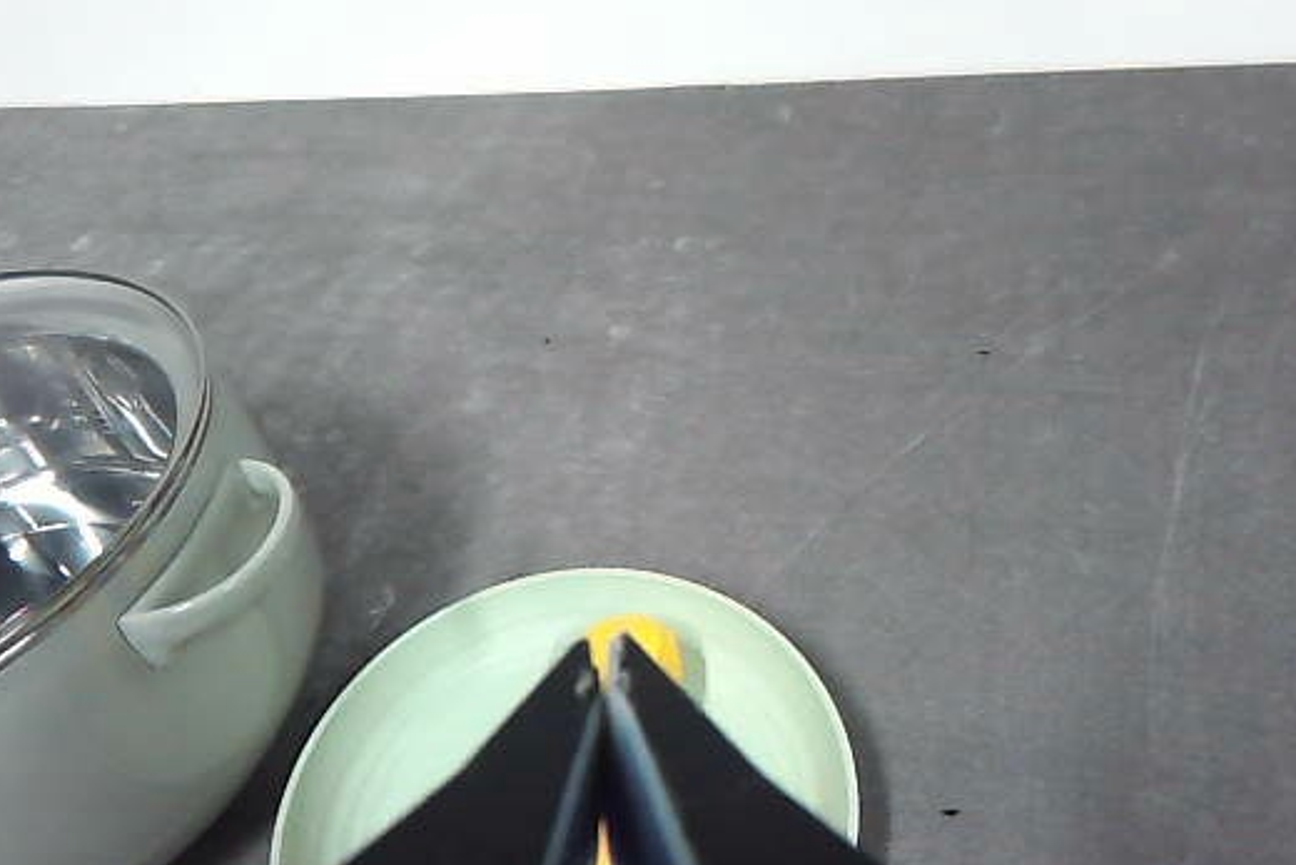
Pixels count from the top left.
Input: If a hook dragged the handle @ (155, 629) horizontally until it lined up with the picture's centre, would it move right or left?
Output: right
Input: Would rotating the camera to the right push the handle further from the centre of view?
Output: yes
